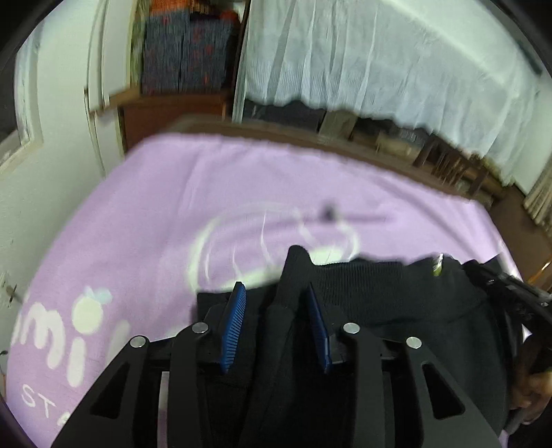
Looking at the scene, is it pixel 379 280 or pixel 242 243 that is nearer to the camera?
pixel 379 280

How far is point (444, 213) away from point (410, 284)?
309mm

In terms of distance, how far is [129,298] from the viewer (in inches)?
4.85

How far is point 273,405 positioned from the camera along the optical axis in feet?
0.256

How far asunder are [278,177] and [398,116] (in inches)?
36.11

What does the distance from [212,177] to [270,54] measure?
29.44 inches

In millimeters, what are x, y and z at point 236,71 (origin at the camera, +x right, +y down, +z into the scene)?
(-196, -807, 806)

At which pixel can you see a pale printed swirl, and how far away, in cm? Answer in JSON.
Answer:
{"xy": [241, 242], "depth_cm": 17.8}

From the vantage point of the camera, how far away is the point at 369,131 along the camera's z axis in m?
0.943

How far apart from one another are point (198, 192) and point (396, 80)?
0.981 m

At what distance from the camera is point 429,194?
1.154 ft

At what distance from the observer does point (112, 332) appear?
0.103 m

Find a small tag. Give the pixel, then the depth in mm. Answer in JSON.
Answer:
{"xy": [436, 266], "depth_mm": 140}

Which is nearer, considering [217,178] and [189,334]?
[189,334]

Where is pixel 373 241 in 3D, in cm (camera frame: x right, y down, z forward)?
(10.5, 0.7, 21.4)

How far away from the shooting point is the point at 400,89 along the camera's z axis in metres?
0.669

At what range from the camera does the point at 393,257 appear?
0.669 feet

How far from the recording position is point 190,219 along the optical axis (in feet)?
0.606

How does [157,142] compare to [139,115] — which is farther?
[139,115]

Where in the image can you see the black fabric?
(293,276)
